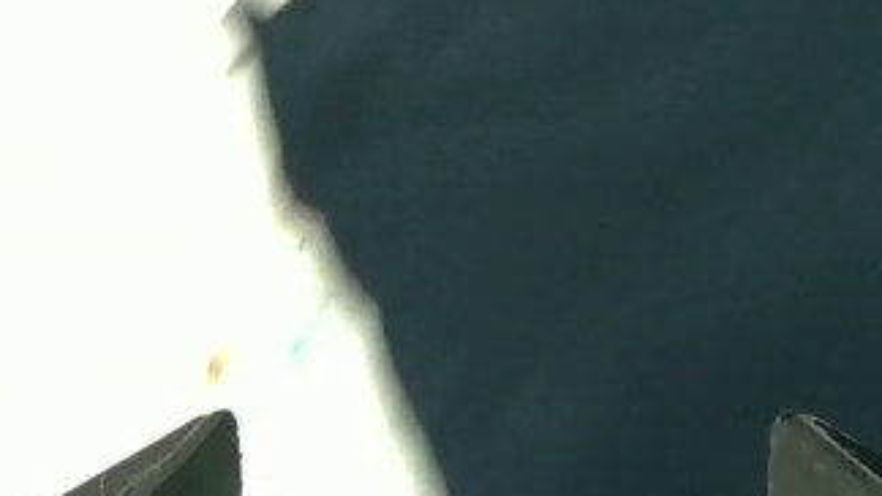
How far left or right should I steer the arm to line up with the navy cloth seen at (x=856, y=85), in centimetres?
8.0 centimetres right, more or less.
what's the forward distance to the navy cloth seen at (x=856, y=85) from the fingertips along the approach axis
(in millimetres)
About 115 millimetres along the axis.
